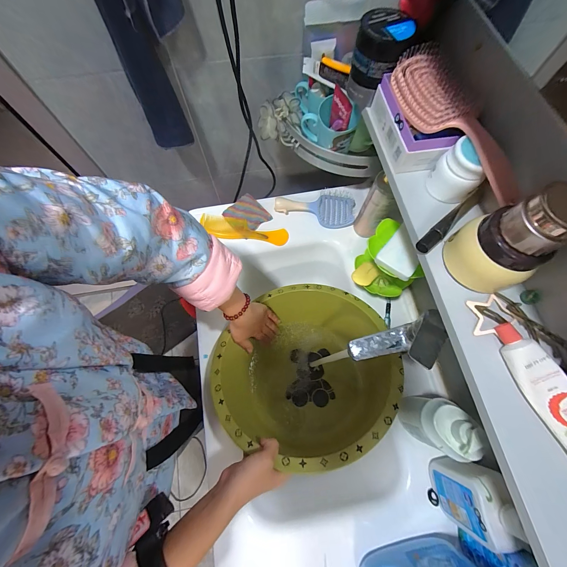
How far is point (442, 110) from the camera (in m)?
0.288
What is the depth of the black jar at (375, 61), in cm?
36.5
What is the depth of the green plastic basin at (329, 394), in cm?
52.3
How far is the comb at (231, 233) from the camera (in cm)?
61.6
